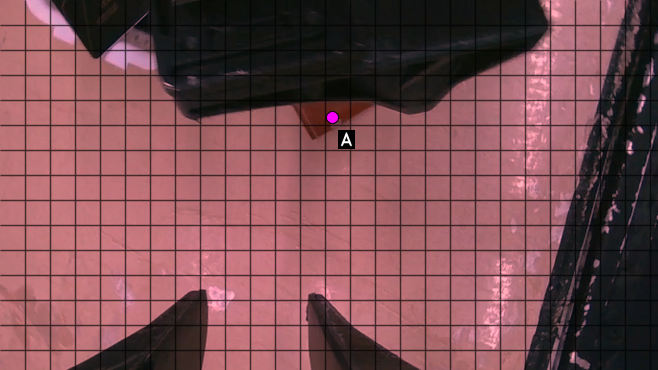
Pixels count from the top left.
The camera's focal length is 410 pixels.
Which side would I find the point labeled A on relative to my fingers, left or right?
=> Right.
